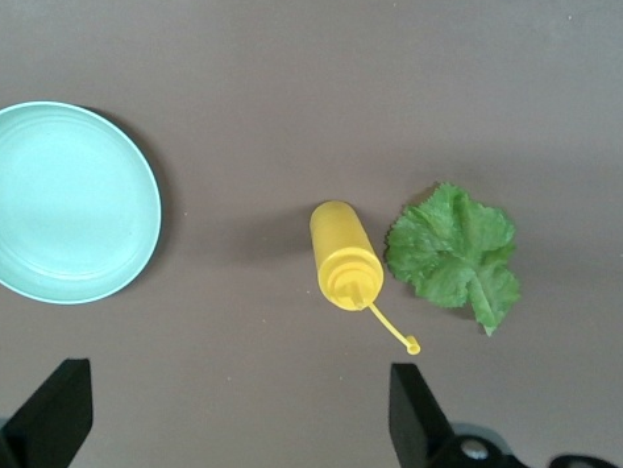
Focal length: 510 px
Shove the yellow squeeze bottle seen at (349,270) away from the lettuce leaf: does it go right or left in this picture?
left
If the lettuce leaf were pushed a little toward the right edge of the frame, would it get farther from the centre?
yes
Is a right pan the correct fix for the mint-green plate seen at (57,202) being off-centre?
no
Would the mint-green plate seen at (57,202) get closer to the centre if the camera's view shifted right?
no
